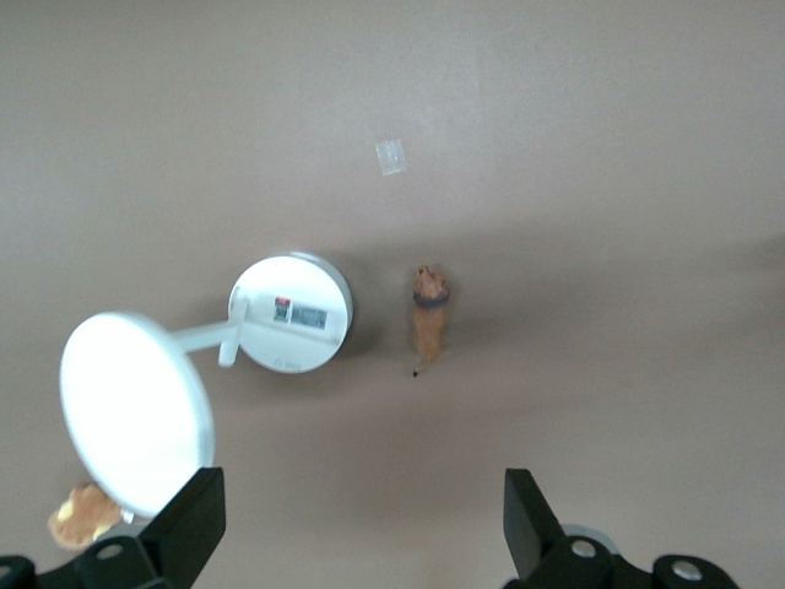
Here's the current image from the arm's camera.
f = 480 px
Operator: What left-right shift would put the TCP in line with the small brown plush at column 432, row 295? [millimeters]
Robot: Right: 41mm.
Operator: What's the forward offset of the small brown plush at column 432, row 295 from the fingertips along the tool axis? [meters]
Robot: Roughly 0.25m.
